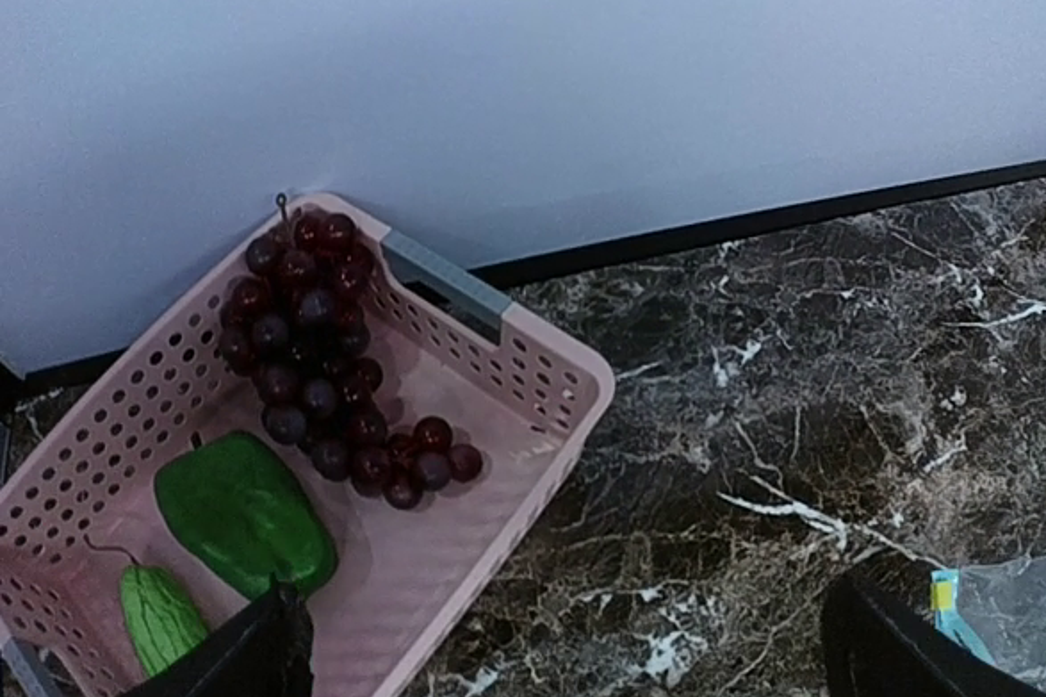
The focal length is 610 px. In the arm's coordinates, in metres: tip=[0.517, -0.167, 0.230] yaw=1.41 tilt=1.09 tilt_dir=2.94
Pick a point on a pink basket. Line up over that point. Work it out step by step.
Pink basket: pixel (528, 396)
Going straight down, the gripper lands at: (542, 676)
Gap right in the image ≈ -0.009 m
Gap up in the image ≈ 0.141 m
Image right, in the arm's axes = (cos(yaw), sin(yaw)) = (cos(1.41), sin(1.41)) = (0.160, 0.987)
Image up, in the arm's axes = (-sin(yaw), cos(yaw)) = (-0.987, 0.160)
Move = gap right · image right + gap up · image up = -0.009 · (0.160, 0.987) + 0.141 · (-0.987, 0.160) = (-0.141, 0.014) m
New position = tip + move = (0.517, -0.167) + (-0.141, 0.014) = (0.376, -0.153) m
Distance to move = √((-0.141)² + 0.014²) = 0.142 m
Lined up before the move (within 0.02 m)? 0.142 ≥ 0.02, so no
